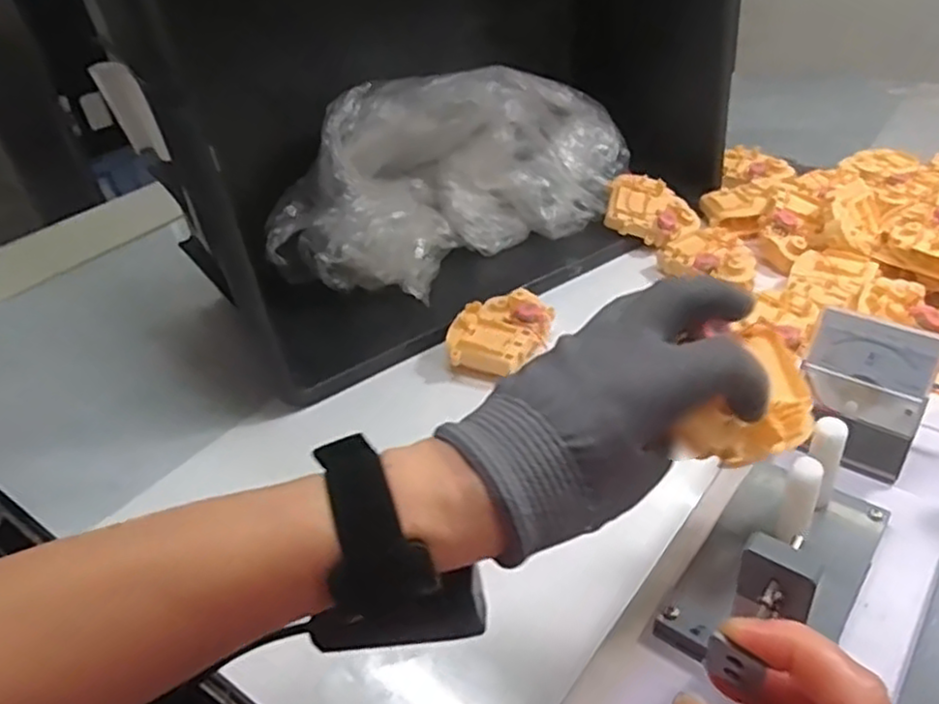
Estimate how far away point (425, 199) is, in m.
0.607
